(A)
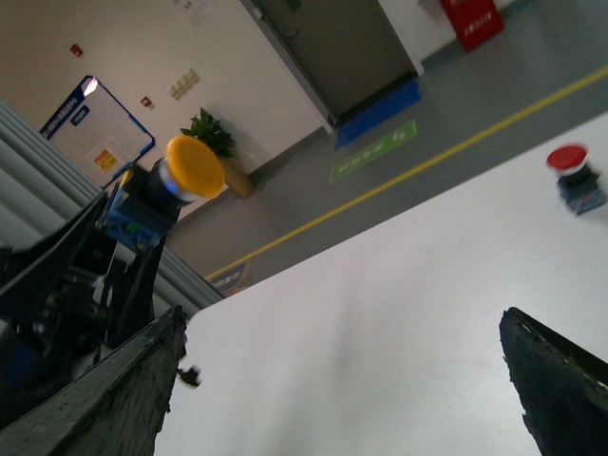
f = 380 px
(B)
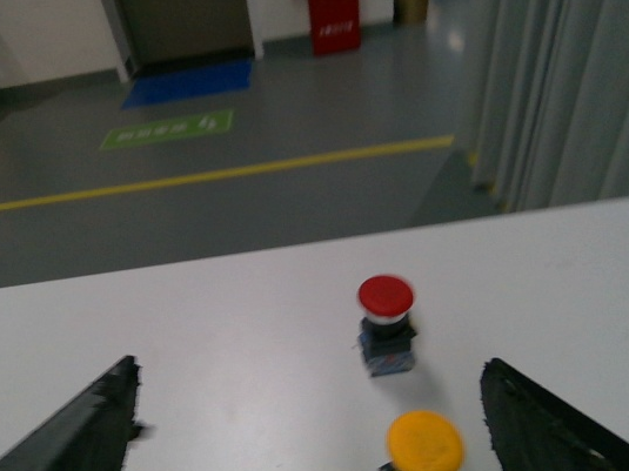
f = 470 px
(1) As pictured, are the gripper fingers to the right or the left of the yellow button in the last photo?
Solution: Left
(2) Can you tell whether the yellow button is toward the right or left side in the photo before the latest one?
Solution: Left
